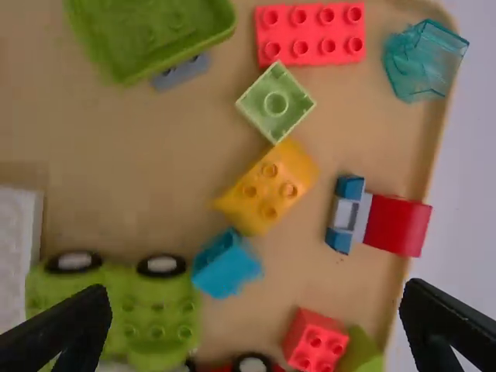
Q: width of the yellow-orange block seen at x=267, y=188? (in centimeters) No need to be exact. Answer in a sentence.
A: In reality, the yellow-orange block seen at x=267, y=188 is 3 cm wide.
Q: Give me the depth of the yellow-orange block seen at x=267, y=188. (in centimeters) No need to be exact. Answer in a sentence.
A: The yellow-orange block seen at x=267, y=188 appears at a camera distance of 17 cm.
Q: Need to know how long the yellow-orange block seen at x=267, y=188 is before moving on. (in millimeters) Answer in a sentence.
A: The real-world length of the yellow-orange block seen at x=267, y=188 comes to approximately 60 mm.
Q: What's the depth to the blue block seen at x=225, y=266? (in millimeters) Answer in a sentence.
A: The blue block seen at x=225, y=266 appears at a camera distance of 171 mm.
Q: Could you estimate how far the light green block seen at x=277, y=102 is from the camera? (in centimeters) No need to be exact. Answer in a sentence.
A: Along the camera's viewing axis, the light green block seen at x=277, y=102 is 17 cm out.
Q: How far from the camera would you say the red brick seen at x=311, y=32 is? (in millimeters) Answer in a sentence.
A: The depth of the red brick seen at x=311, y=32 is 171 mm.
